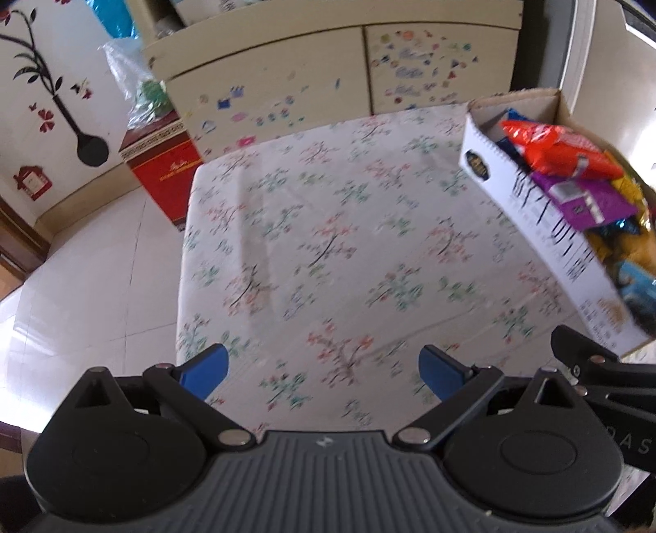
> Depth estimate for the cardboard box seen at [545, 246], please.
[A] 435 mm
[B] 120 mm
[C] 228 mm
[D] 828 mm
C
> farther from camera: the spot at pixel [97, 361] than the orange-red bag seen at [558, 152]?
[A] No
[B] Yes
B
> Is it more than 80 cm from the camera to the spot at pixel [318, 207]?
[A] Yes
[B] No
B
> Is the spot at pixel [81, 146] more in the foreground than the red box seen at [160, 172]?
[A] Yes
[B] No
B
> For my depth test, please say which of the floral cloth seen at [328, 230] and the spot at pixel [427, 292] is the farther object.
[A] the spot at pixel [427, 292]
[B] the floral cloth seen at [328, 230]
B
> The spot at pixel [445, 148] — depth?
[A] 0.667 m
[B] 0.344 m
B
